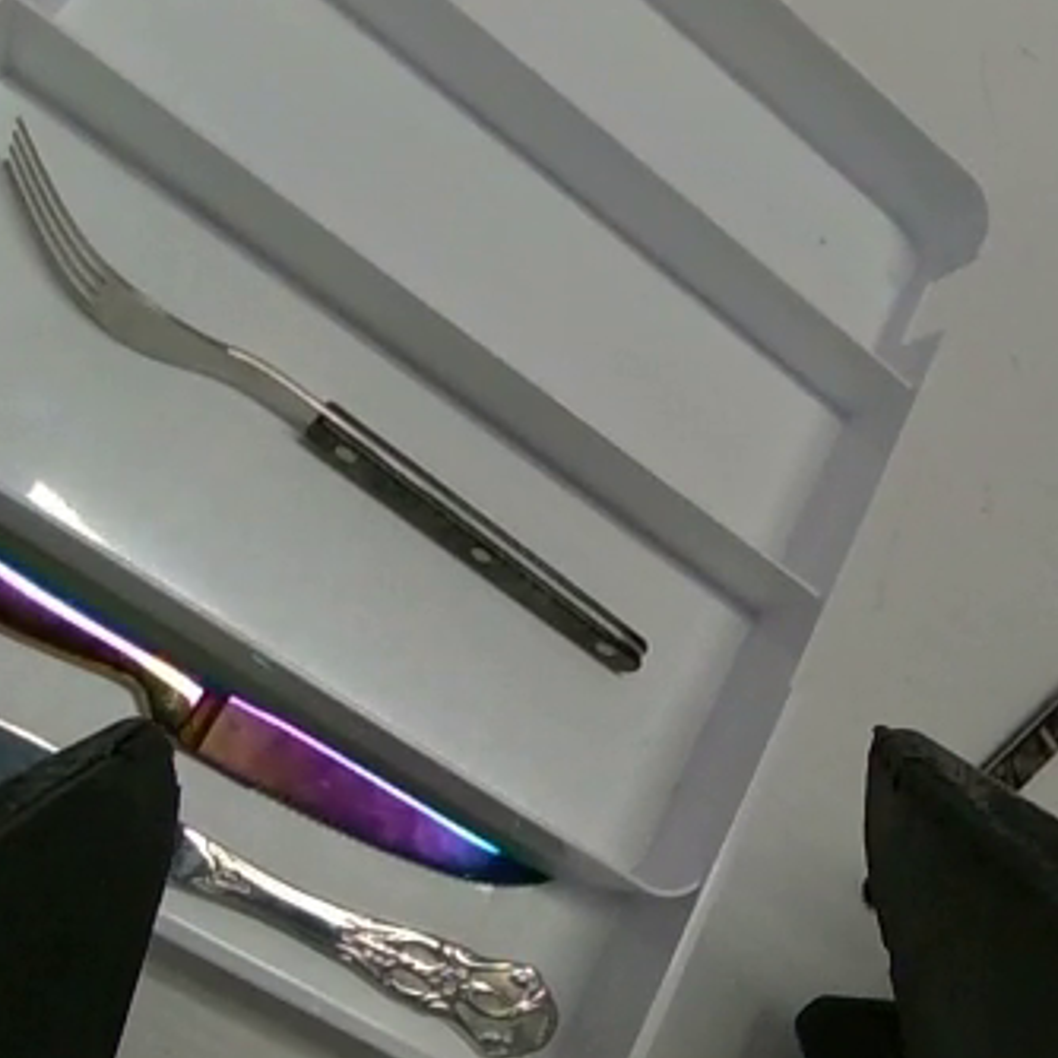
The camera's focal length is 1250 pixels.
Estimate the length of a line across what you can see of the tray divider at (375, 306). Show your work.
True size: about 25.6 cm
Endpoints: (14, 36), (775, 605)
Size in pixels = sqrt((775 - 14)^2 + (605 - 36)^2) = 950 px
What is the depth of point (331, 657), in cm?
33.3
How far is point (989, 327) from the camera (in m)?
0.46
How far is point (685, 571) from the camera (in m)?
0.38
